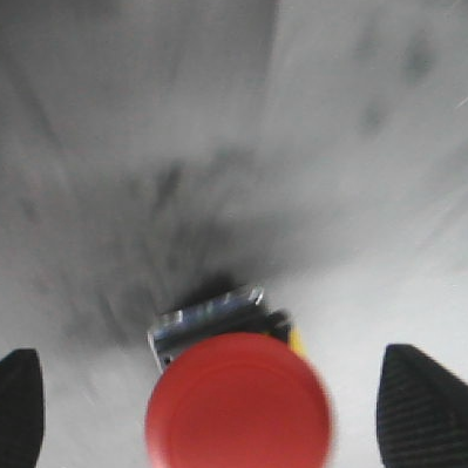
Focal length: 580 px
Q: Specify the displacement of the fingertips to the red button, resolved along the gripper's left-right, up-down and forward-back axes. Reply in plain English.
A: Estimate: 0 cm to the right, 0 cm down and 1 cm back.
